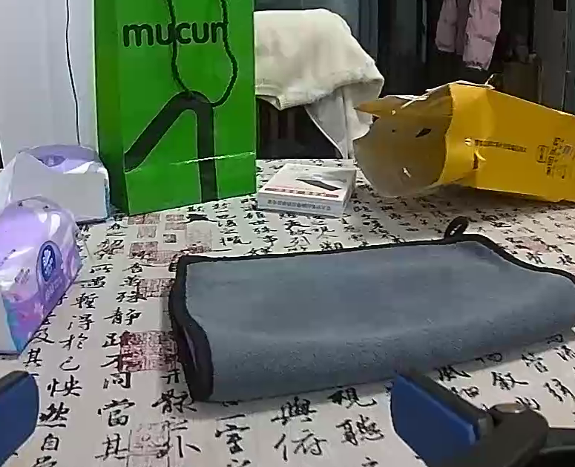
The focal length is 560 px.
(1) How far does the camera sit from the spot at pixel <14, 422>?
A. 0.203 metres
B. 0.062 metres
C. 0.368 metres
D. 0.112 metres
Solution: D
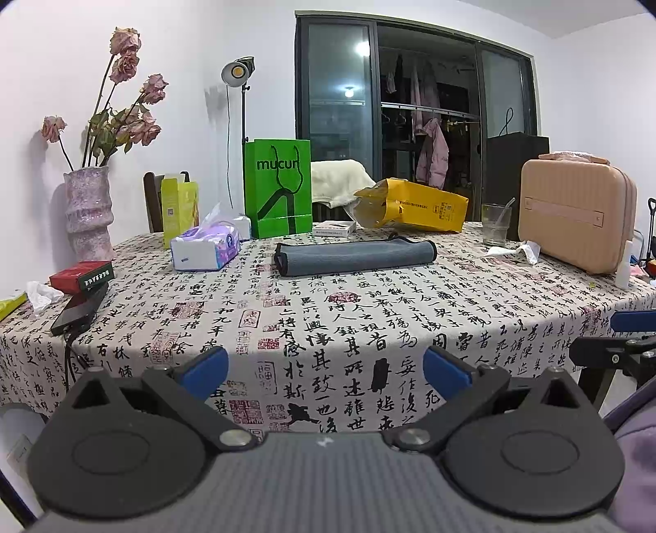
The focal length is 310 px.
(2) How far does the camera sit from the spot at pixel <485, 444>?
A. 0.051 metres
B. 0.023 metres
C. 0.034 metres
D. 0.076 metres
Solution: A
